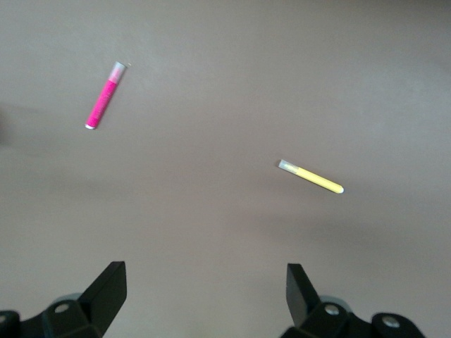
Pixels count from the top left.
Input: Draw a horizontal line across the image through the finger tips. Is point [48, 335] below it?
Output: Yes.
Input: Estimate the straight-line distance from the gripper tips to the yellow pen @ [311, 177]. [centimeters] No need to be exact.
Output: ~40 centimetres.
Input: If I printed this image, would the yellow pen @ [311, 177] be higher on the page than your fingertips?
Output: Yes.
